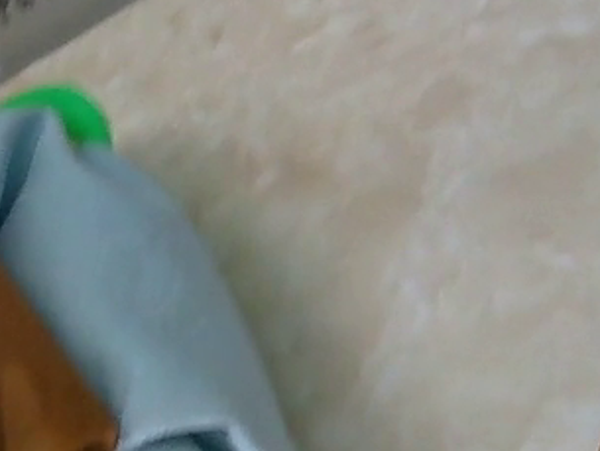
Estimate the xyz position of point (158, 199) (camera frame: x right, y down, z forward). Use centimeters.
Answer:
(-6.0, -1.1, 32.1)

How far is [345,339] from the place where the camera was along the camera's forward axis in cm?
37.3

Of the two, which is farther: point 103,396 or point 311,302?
point 311,302

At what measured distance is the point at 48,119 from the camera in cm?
34.3

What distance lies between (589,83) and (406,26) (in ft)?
0.361

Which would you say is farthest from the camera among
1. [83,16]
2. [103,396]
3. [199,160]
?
[83,16]

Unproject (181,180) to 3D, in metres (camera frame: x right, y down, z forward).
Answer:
(-0.072, -0.028, 0.468)

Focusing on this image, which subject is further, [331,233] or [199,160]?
[199,160]

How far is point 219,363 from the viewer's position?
265mm

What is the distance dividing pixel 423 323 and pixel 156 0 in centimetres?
33.5

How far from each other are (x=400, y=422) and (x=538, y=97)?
0.167 meters

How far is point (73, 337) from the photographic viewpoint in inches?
10.29

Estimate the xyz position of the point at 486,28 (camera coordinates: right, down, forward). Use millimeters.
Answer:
(97, -104, 415)

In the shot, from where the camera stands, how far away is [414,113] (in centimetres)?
41.2

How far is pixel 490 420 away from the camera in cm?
32.9

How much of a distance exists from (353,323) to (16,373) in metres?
0.180

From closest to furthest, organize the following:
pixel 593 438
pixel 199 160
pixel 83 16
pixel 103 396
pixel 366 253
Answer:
pixel 103 396 → pixel 593 438 → pixel 366 253 → pixel 199 160 → pixel 83 16

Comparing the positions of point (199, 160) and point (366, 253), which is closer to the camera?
point (366, 253)

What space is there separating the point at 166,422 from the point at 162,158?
0.270 metres

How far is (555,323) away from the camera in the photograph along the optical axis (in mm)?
334

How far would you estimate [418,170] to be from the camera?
396 millimetres

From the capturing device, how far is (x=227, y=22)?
0.512 meters

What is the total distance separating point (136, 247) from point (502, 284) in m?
0.162
